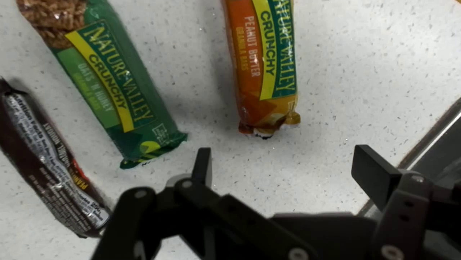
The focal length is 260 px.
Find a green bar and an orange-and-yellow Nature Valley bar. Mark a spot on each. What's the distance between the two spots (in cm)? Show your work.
Green bar: at (115, 83), depth ≈ 16.1 cm
Orange-and-yellow Nature Valley bar: at (265, 64), depth ≈ 15.9 cm
Offset across the image ≈ 9.2 cm
Depth offset = 16.1 - 15.9 = 0.2 cm
Distance = √(offset across the image² + depth offset²) = √(9.2² + 0.2²) = 9.2 cm
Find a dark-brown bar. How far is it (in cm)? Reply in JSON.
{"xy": [46, 163], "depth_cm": 18.4}
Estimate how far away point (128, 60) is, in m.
0.16
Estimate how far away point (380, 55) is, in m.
0.19
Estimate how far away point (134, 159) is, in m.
0.19
